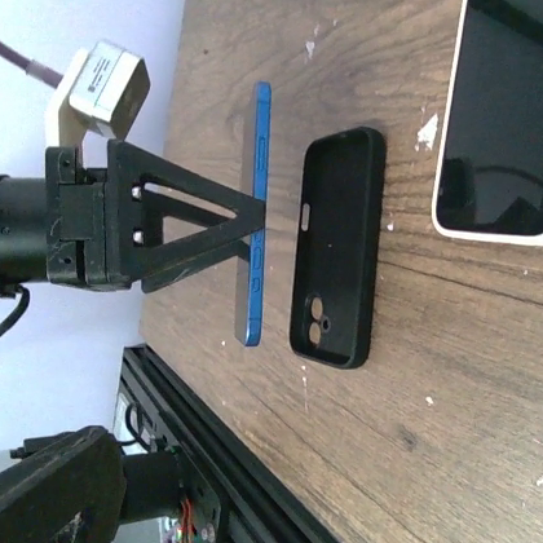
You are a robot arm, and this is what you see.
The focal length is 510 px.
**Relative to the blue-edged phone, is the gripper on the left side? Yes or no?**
no

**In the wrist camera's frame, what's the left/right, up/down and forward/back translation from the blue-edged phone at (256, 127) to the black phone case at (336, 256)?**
right by 1.6 inches, down by 2.5 inches, forward by 2.9 inches

